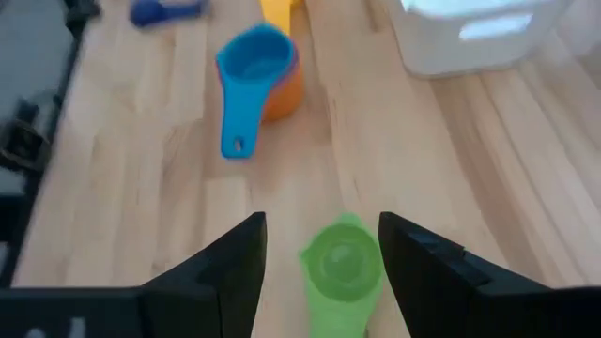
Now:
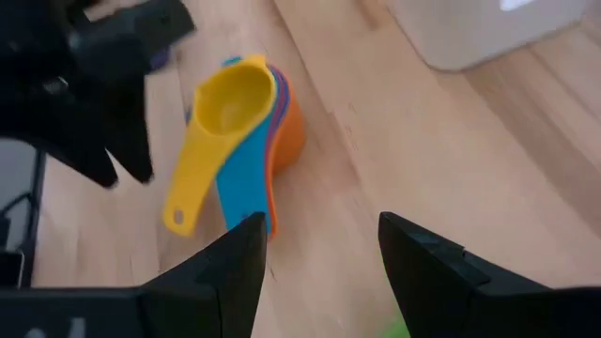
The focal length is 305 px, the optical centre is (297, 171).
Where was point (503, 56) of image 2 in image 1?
[461, 76]
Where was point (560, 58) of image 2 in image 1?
[498, 87]
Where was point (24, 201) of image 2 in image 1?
[51, 99]
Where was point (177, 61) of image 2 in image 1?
[209, 17]
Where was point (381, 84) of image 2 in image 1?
[368, 75]
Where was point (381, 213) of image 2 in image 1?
on the gripper
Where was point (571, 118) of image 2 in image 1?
[491, 130]
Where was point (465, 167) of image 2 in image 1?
[410, 147]
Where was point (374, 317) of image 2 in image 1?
[317, 233]
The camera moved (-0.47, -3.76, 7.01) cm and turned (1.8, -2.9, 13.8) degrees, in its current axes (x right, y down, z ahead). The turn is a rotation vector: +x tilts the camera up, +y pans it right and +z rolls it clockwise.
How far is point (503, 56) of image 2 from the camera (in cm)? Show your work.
Same point in image 1: (461, 76)
Lens distortion: small
With the camera's turn undone = (461, 76) rotated by (-1.8, 2.9, -13.8) degrees = (452, 45)
Disparity in x = 452 - 503 = -51 px
Pixels from centre = 452 - 297 = 155 px
Depth = (focal length × move right - pixels from centre × move ahead) / disparity = (305 × (-0.47) - 155 × 7.01) / (-51) = (-143.35 - 1086.55) / (-51) = -1229.9 / (-51) = 24.1 cm
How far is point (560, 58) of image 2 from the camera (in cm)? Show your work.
Same point in image 1: (498, 87)
Lens distortion: small
With the camera's turn undone = (498, 87) rotated by (-1.8, 2.9, -13.8) degrees = (493, 46)
Disparity in x = 493 - 560 = -67 px
Pixels from centre = 493 - 297 = 196 px
Depth = (focal length × move right - pixels from centre × move ahead) / disparity = (305 × (-0.47) - 196 × 7.01) / (-67) = (-143.35 - 1373.96) / (-67) = -1517.31 / (-67) = 22.6 cm
